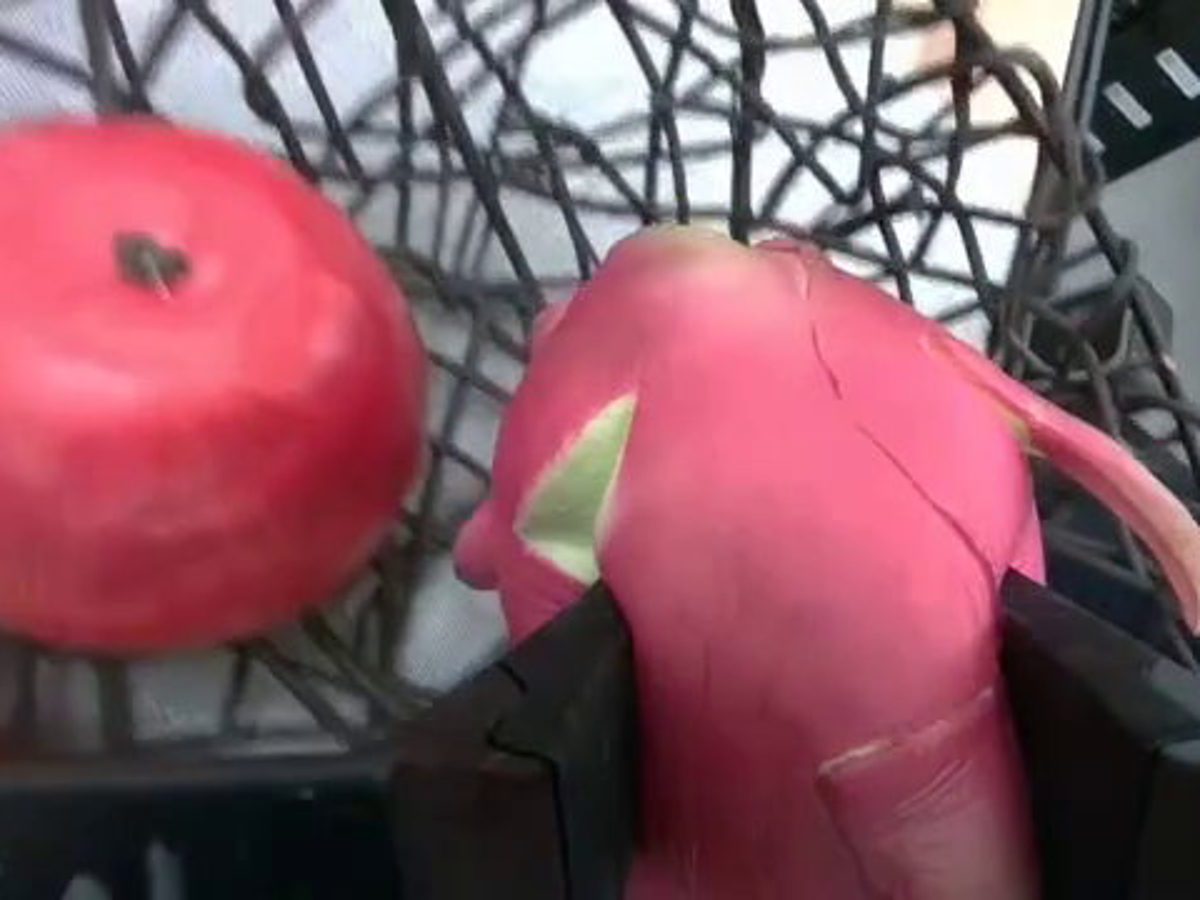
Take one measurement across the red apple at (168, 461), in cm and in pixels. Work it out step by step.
True span ≈ 7.4 cm
Edges: (168, 126), (168, 651)
Span in the image = 651 − 126 = 525 px
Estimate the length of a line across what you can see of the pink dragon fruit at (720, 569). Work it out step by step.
True span ≈ 7.5 cm
Edges: (500, 427), (1021, 764)
Span in the image = √((1021 − 500)² + (764 − 427)²) = 620 px
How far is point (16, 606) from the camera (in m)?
0.101
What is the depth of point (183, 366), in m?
0.105
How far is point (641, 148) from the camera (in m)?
0.249
